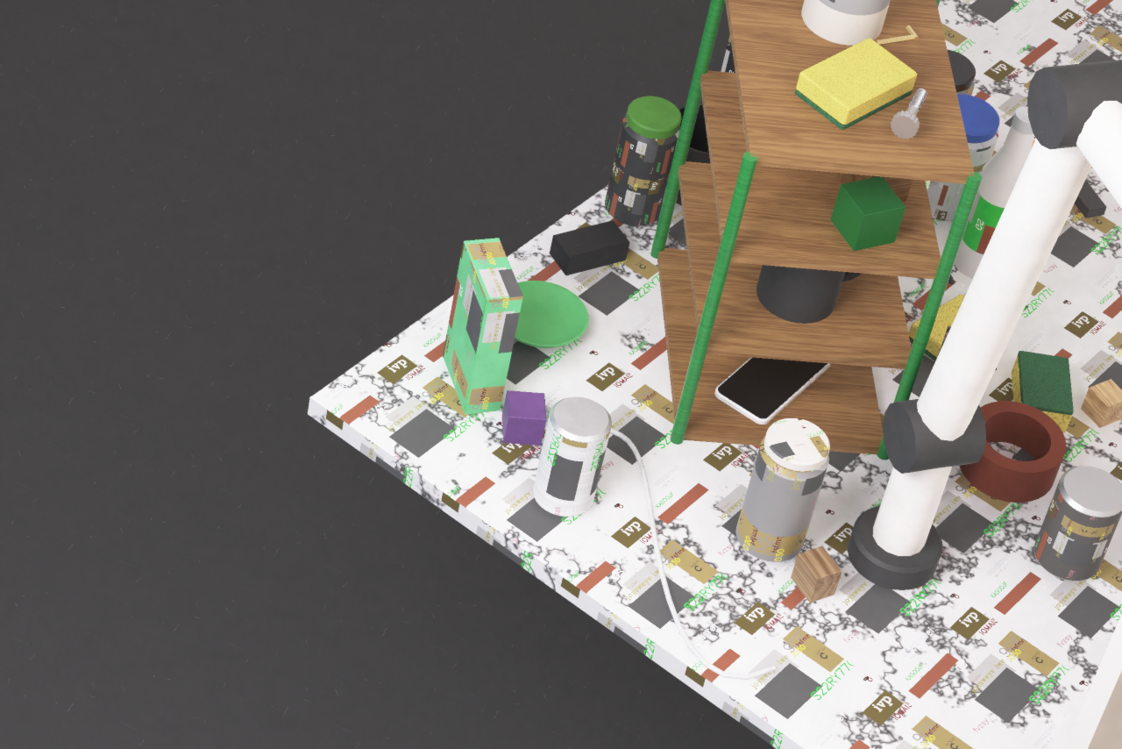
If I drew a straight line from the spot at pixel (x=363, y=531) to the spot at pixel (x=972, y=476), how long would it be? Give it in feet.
3.2 feet.

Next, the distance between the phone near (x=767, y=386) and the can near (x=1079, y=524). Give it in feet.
1.3 feet.

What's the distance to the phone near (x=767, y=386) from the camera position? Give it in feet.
11.5 feet.

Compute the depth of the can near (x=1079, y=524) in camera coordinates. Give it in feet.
10.9 feet.

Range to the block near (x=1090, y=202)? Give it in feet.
12.5 feet.

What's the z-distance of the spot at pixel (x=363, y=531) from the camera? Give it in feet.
13.5 feet.

